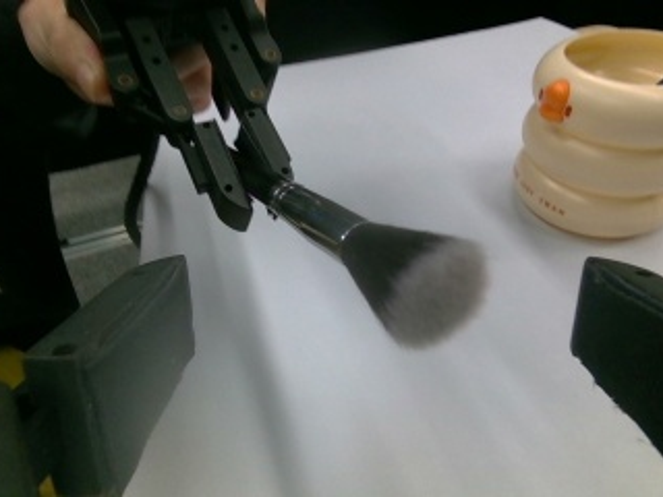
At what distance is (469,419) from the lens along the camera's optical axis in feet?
0.678

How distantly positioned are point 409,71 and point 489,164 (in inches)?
7.67

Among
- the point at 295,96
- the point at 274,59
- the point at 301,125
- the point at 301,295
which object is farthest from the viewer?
the point at 295,96

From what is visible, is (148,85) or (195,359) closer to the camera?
(148,85)

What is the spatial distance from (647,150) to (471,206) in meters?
0.111

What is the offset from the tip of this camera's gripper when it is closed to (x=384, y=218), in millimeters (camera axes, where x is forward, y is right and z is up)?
(203, 25, 27)

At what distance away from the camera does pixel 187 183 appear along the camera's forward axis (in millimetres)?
371

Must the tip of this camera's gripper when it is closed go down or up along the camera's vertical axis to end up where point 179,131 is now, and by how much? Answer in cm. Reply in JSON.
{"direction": "up", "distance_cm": 5.1}

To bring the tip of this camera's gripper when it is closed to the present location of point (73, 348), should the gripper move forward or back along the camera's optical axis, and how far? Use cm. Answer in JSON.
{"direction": "back", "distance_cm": 4.9}

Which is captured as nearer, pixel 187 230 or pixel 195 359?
pixel 195 359

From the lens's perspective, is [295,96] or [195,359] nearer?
[195,359]

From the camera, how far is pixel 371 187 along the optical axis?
342 mm

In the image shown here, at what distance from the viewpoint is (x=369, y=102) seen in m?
0.447

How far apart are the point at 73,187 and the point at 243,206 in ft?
6.172

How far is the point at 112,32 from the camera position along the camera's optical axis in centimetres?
17.1

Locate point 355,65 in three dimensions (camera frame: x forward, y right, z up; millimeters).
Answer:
(518, 28, 212)

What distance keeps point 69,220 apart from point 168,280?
5.817 ft

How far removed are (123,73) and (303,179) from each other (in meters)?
0.199

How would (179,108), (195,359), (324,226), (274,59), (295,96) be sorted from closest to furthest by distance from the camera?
(324,226), (179,108), (274,59), (195,359), (295,96)

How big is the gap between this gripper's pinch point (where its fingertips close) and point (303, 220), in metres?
0.034

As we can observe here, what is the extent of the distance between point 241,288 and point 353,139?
18.4 cm

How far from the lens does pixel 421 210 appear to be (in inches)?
12.51

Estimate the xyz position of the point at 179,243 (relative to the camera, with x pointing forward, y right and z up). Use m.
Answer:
(0.318, -0.106, 0.004)

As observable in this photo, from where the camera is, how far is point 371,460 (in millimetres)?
198

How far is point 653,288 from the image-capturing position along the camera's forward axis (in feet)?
0.251

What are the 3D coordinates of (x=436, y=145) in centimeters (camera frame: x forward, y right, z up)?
(37.7, 8.8, 8.6)

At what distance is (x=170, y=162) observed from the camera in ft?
1.299
